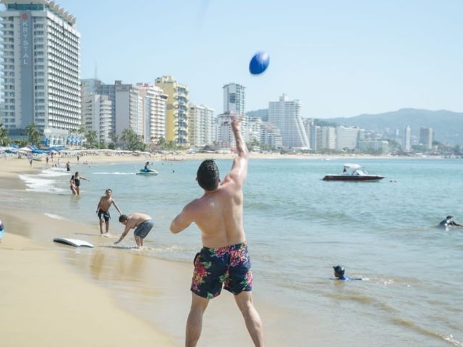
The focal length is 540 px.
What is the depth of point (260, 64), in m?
5.102
